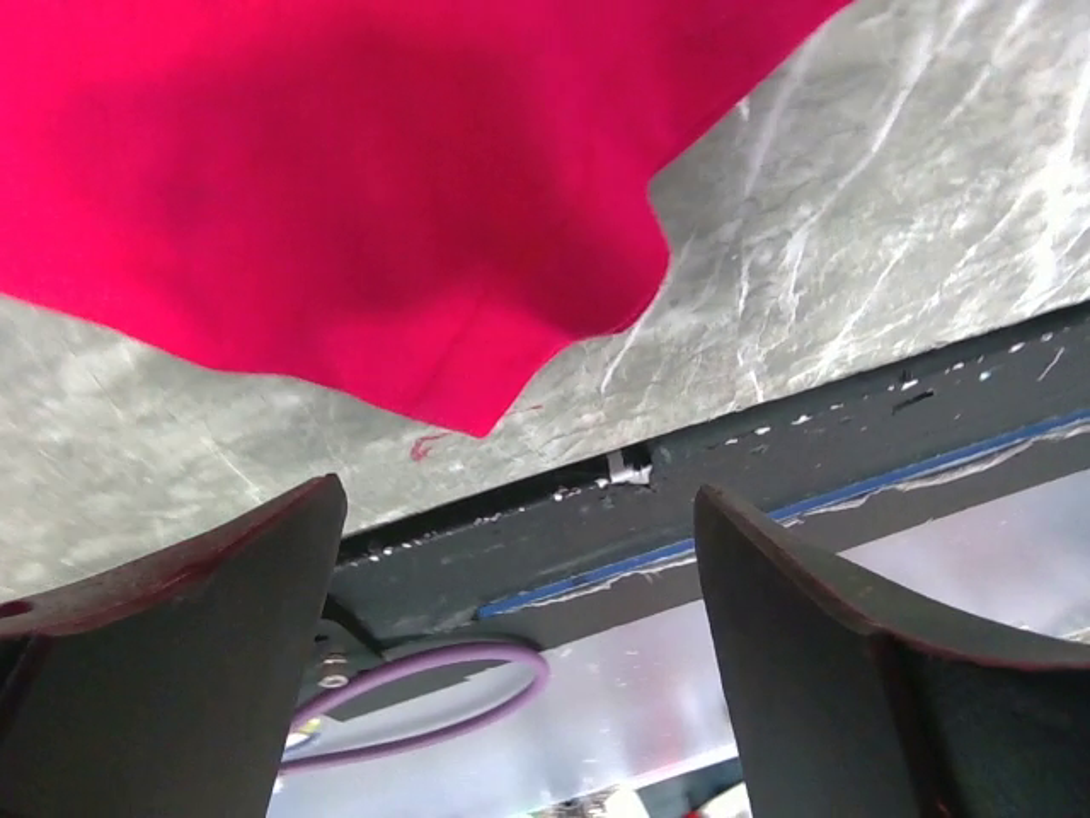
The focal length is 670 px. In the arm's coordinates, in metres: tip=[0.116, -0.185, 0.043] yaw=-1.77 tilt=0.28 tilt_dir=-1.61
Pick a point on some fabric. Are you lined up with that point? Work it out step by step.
Fabric: at (380, 200)
Spot straight below the gripper: (484, 386)
Error right in the image ≈ -0.016 m
Error up in the image ≈ 0.056 m
Image right, in the arm's axes = (cos(yaw), sin(yaw)) = (cos(-1.77), sin(-1.77)) = (-0.198, -0.980)
Image up, in the arm's axes = (-sin(yaw), cos(yaw)) = (0.980, -0.198)
Move = error right · image right + error up · image up = -0.016 · (-0.198, -0.980) + 0.056 · (0.980, -0.198) = (0.058, 0.005) m
Goal = tip + move = (0.116, -0.185) + (0.058, 0.005) = (0.174, -0.180) m
Distance to move = √(0.058² + 0.005²) = 0.058 m
Lined up (within 0.02 m)? 0.058 ≥ 0.02, so no
